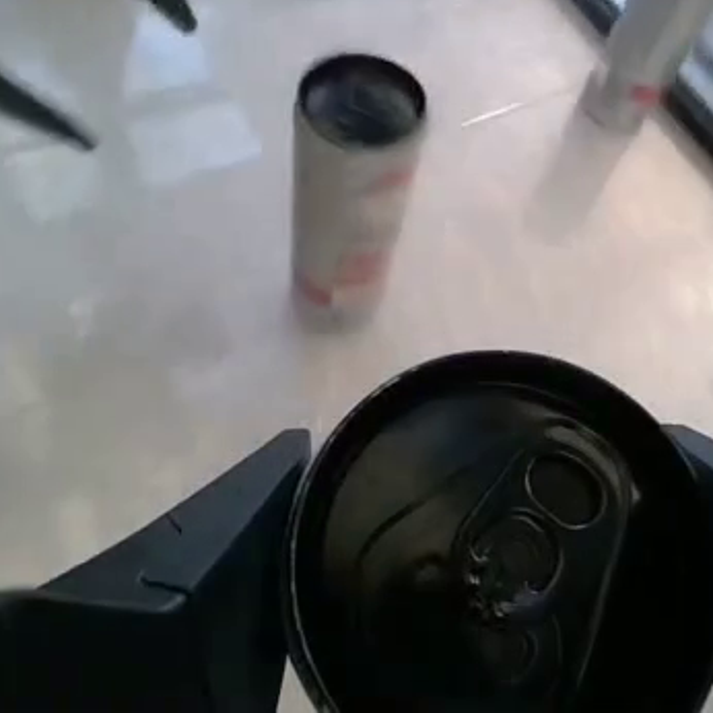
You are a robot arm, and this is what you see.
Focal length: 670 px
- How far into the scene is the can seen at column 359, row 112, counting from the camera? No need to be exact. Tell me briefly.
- Looks like 275 mm.
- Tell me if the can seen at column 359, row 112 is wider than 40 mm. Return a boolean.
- True
